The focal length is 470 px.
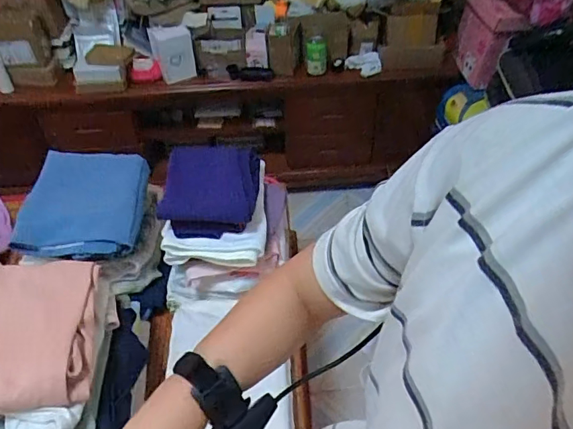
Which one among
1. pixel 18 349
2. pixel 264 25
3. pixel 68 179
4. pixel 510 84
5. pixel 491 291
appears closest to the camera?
pixel 491 291

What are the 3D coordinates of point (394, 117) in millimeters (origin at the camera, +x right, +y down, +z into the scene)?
(409, -366, 1784)

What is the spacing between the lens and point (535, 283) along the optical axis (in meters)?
0.204

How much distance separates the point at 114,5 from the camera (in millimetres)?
1614

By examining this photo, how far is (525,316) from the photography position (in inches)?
8.00

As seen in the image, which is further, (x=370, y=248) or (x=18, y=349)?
(x=18, y=349)

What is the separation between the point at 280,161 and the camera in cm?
191.5

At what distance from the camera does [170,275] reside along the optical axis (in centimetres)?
102.5

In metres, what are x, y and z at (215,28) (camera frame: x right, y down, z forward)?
(-0.243, -0.632, 1.604)

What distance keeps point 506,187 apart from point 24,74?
5.703 feet

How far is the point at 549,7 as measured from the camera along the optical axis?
49.50 inches

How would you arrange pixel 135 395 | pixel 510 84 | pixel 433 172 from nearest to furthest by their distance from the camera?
pixel 433 172 < pixel 135 395 < pixel 510 84

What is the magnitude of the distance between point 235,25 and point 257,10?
96 mm

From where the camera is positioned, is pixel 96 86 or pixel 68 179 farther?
pixel 96 86

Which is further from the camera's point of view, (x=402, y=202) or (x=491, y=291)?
(x=402, y=202)

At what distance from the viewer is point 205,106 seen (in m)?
1.691

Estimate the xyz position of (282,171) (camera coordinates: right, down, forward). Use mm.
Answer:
(-15, -177, 1962)

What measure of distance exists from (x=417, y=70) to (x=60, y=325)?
140.7cm

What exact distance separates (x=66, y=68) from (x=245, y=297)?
1.609 m

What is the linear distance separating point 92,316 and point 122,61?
1.143 meters

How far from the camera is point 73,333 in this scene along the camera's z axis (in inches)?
27.41

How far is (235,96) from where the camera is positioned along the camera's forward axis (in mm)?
1662

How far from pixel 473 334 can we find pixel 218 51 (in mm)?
1547
